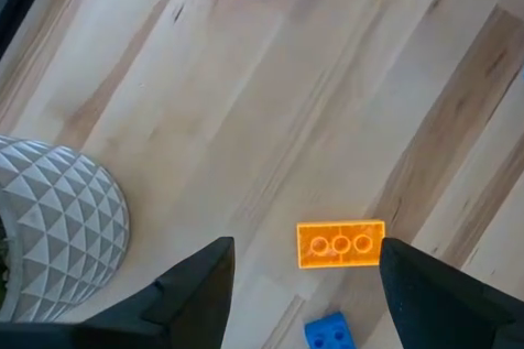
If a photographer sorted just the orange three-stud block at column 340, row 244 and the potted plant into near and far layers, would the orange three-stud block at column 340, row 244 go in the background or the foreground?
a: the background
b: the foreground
a
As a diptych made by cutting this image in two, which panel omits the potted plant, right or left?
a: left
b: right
b
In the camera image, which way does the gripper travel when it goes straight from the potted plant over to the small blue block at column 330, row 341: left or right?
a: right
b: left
a
